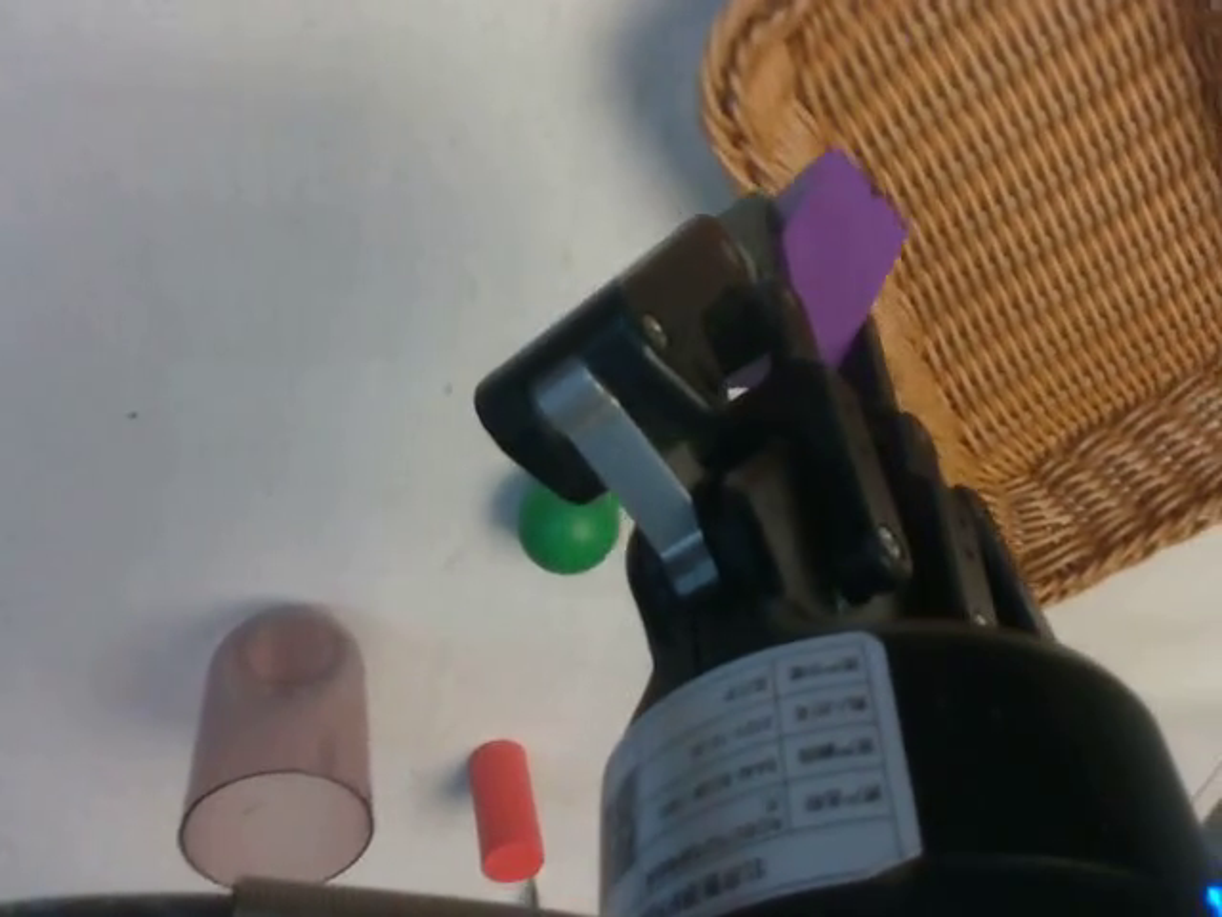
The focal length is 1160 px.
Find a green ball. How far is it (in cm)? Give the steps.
Pixel: (566, 535)
Opposite edges: (519, 523), (615, 539)
Span in pixels = sqrt((615 - 519)^2 + (539 - 523)^2) = 97 px
Actual span ≈ 3.9 cm
Depth = focal length * actual span / span in pixels = 1160 * 3.9 / 97 = 46.6 cm
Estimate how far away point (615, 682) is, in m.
0.563
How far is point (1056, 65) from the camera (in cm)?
41.6
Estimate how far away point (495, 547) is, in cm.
50.2
